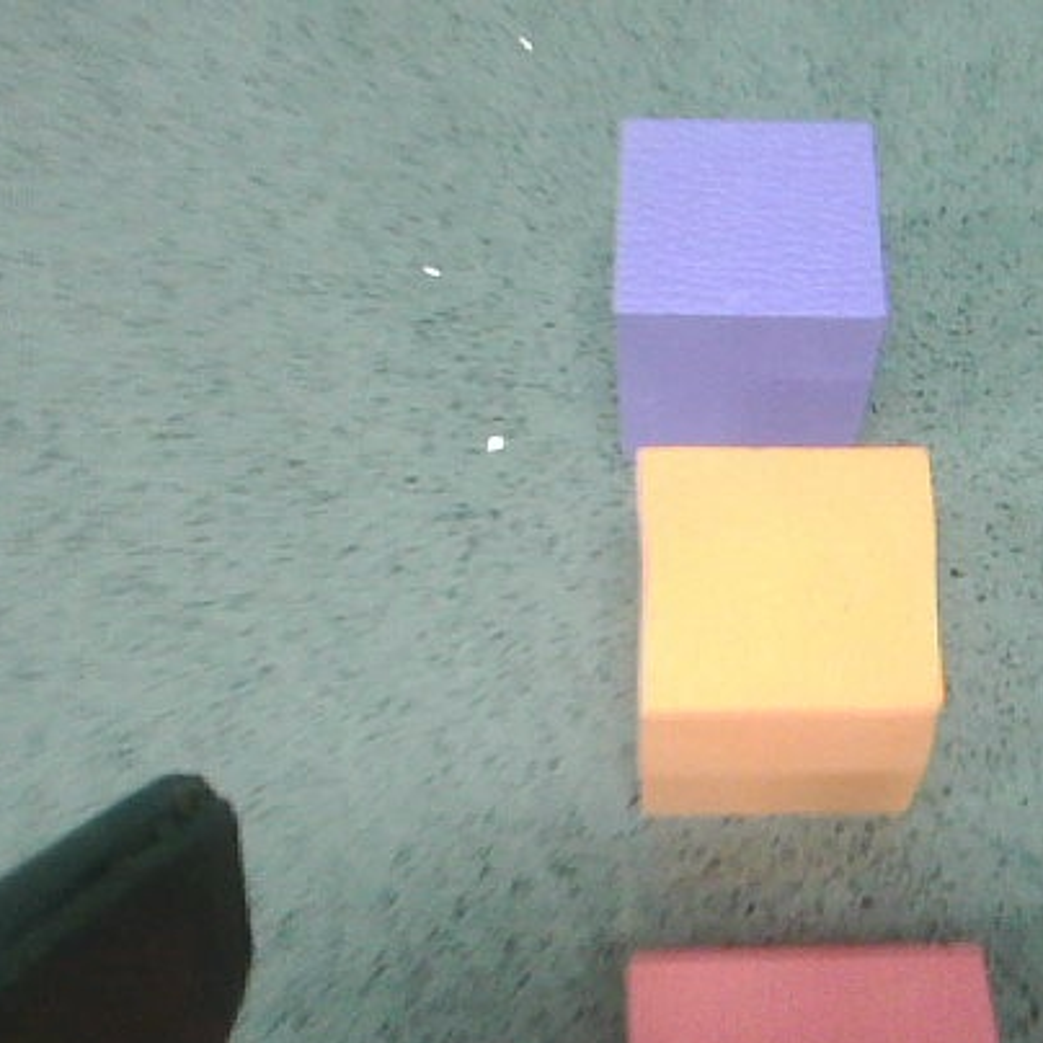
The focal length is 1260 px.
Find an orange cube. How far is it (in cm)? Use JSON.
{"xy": [791, 664], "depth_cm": 23.5}
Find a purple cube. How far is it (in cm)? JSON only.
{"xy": [749, 264], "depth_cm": 28.4}
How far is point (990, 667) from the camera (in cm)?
30.3
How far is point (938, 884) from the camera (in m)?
0.277
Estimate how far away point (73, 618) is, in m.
0.307
